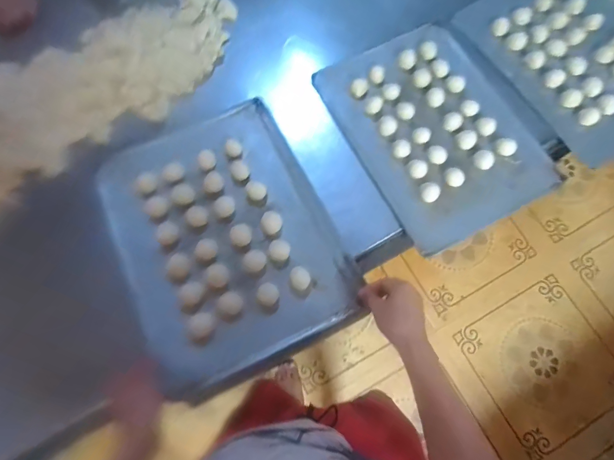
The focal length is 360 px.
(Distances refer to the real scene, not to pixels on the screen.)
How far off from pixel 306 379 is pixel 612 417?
3.660ft

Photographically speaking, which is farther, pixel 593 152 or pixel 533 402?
pixel 533 402

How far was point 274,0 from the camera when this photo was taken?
0.95 metres

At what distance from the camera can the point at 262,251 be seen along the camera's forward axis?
61.6 cm

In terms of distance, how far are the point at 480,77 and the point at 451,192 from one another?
0.957 ft

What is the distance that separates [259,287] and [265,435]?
0.699 ft

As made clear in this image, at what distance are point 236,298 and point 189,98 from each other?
447 mm

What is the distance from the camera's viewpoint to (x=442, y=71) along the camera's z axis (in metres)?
0.77

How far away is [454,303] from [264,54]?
3.848 ft

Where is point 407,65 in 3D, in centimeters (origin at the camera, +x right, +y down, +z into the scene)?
(20.9, -34.5, 75.9)

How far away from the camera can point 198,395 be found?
56.4cm

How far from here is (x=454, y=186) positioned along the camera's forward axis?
69.1 centimetres

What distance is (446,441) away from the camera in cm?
41.8

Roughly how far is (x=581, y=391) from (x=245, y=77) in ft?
5.12

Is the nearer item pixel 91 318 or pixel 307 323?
pixel 307 323

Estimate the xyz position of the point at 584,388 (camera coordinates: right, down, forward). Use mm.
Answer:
(1037, 593, 1358)

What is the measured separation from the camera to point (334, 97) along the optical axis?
75.2 centimetres

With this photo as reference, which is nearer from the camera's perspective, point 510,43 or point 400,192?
point 400,192

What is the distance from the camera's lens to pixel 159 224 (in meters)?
0.63

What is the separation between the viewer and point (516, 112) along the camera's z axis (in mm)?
760

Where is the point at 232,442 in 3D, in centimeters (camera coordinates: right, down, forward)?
(-10.9, 30.9, 52.7)

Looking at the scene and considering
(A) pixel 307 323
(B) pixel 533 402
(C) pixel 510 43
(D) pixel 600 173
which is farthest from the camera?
(D) pixel 600 173

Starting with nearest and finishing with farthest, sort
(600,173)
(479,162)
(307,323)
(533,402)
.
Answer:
(307,323) → (479,162) → (533,402) → (600,173)
